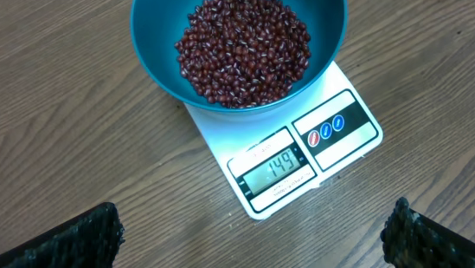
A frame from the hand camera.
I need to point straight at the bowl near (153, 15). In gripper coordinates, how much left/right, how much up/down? To center the bowl near (153, 15) on the tool axis, the gripper moves 8.9 cm to the left and 4.7 cm up.
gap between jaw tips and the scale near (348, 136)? That's about 19.7 cm.
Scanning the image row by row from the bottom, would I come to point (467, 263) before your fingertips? Yes.
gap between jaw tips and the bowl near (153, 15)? That's about 21.0 cm.
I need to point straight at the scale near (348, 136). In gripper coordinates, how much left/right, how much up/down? The gripper should go 8.7 cm to the right and 6.2 cm down.
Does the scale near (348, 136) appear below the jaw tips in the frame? No.
